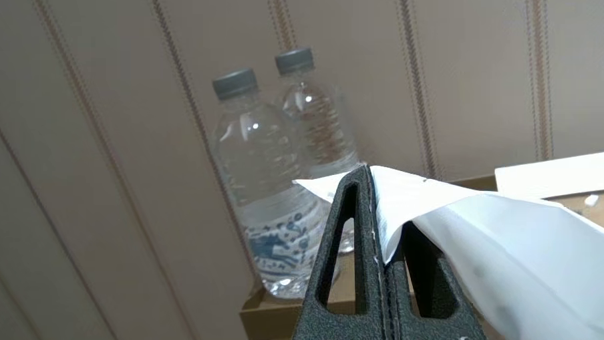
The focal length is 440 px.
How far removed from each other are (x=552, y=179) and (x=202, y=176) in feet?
1.260

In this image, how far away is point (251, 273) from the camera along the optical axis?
568 millimetres

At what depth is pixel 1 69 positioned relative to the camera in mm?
529

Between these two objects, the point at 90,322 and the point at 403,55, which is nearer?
the point at 403,55

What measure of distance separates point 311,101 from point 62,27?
0.308 metres

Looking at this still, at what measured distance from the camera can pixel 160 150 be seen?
0.531m

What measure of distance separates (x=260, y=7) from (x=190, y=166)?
7.87 inches

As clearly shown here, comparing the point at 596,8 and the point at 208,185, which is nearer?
the point at 596,8

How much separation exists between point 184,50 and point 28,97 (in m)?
0.204

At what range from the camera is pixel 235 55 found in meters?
0.477

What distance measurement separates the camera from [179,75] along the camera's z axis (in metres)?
0.495

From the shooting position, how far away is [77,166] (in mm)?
559

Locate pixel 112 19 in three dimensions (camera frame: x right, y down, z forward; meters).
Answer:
(-0.199, -0.159, 0.486)

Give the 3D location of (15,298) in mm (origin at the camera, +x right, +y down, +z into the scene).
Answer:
(-419, 191, 658)

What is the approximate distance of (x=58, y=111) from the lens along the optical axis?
0.536 m

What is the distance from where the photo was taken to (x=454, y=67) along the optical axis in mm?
441

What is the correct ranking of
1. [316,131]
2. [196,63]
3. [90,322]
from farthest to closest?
[90,322] → [196,63] → [316,131]
